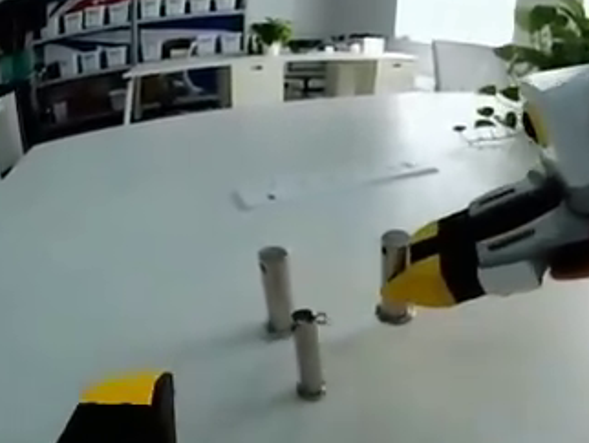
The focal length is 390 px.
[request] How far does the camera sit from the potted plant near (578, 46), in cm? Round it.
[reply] Around 57 centimetres.
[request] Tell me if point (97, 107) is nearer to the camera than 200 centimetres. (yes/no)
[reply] No.
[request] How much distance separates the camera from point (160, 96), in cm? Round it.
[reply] I'd say 441 centimetres.
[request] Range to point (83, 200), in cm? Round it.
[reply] Around 51 centimetres.
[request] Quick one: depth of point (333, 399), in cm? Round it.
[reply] Close to 22 centimetres.
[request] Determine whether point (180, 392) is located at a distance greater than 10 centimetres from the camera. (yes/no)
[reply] Yes.
